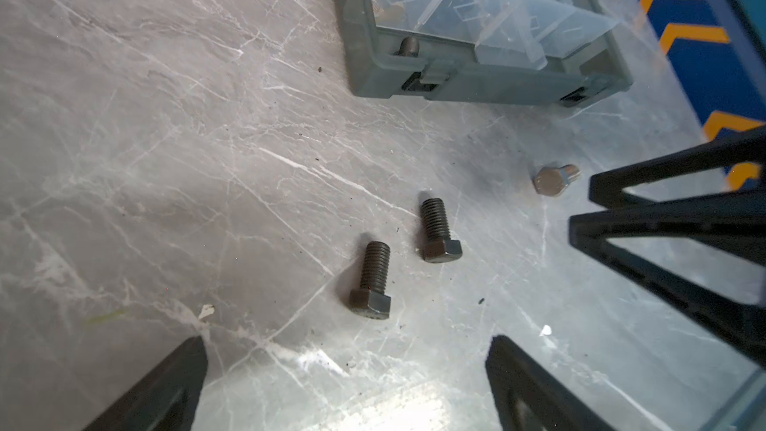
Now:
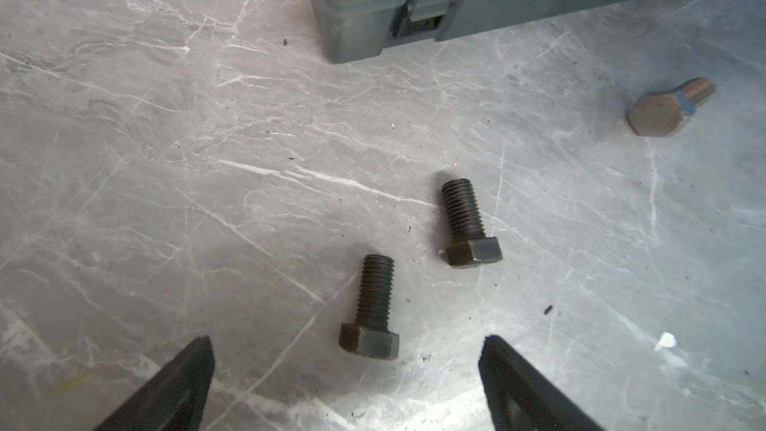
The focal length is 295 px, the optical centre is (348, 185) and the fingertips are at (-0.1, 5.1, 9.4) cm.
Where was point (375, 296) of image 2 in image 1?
[378, 271]
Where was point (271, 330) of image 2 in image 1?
[290, 292]
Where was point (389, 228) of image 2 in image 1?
[383, 226]
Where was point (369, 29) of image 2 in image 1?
[392, 80]
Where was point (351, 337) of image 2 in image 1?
[362, 298]
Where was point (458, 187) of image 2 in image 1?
[435, 203]
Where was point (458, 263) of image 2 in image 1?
[433, 255]
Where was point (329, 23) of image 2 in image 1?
[371, 68]
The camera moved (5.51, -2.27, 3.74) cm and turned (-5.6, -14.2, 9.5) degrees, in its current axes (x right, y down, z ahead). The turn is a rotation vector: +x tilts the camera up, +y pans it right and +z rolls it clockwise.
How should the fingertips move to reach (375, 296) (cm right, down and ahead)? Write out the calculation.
Match in image 1: (378, 271)
Lens distortion: small
Without the rotation = (378, 271) rotated by (5.6, 14.2, -9.5) degrees = (466, 232)
Shift in x = 466 - 375 = 91 px
Pixels from centre = 466 - 348 = 118 px
Depth = (focal length × move right - pixels from centre × move ahead) / shift = (295 × 5.51 - 118 × 3.74) / 91 = (1625.45 - 441.32) / 91 = 1184.13 / 91 = 13.0 cm
Right of the camera ≈ 1.2 cm
Down from the camera ≈ 4.6 cm
From the fingertips = (right, down, depth) - fingertips = (1.2, 4.6, 13.0) - (-0.1, 5.1, 9.4) = (1.3, -0.5, 3.6) cm
Between the fingers? no
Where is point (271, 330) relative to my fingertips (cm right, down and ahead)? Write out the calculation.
Match in image 1: (290, 292)
Lens distortion: small
Without the rotation = (290, 292) rotated by (5.6, 14.2, -9.5) degrees = (380, 261)
Shift in x = 380 - 271 = 109 px
Pixels from centre = 380 - 348 = 32 px
Depth = (focal length × move right - pixels from centre × move ahead) / shift = (295 × 5.51 - 32 × 3.74) / 109 = (1625.45 - 119.68) / 109 = 1505.77 / 109 = 13.8 cm
Right of the camera ≈ -3.6 cm
Down from the camera ≈ 6.4 cm
From the fingertips = (right, down, depth) - fingertips = (-3.6, 6.4, 13.8) - (-0.1, 5.1, 9.4) = (-3.5, 1.3, 4.4) cm
Between the fingers? no
